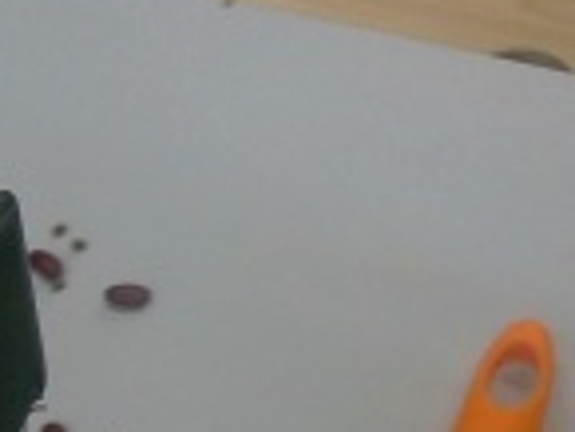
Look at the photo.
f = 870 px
How much distance separates the camera from point x=220, y=410? Answer: 27.4 cm
Does point x=65, y=200 fall at a range of less than 20 cm from the camera? Answer: no
What depth would a depth sensor at the camera report for point x=525, y=160? Answer: 34.1 cm
Check which of point x=61, y=299 and point x=473, y=61 is farther from the camera. Answer: point x=473, y=61
How far from the camera would you say point x=239, y=227 is? Answer: 33.2 cm
How far apart, point to point, are point x=65, y=200 and point x=239, y=227? Answer: 7.4 cm
How far back from the lens is point x=275, y=152? Answer: 36.1 cm
